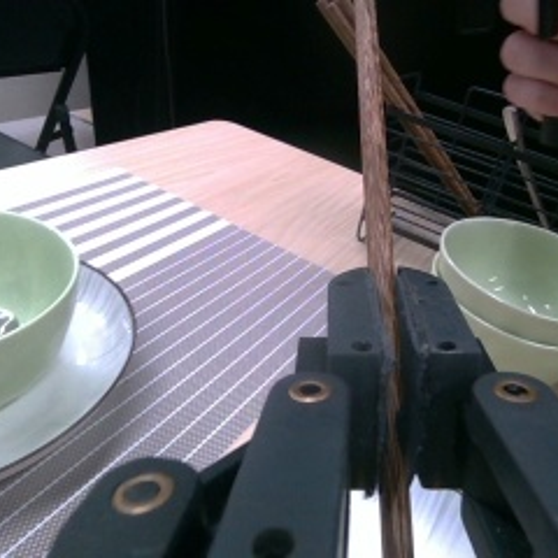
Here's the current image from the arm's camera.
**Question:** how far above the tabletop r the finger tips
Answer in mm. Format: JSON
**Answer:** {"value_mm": 159}

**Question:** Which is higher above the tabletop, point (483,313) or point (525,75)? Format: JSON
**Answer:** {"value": "point (525,75)"}

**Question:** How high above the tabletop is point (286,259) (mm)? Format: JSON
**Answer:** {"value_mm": 0}

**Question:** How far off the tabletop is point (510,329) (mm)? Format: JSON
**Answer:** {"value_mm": 65}

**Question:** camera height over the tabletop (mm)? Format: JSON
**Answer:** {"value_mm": 224}

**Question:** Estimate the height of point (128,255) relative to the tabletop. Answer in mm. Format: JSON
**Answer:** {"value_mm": 0}

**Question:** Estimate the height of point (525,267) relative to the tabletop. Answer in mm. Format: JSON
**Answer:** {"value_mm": 58}

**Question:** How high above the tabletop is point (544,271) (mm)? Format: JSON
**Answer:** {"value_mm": 60}

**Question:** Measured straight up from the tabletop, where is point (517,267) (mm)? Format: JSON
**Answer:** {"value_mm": 56}

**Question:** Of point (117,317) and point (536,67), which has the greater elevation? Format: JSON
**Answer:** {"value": "point (536,67)"}

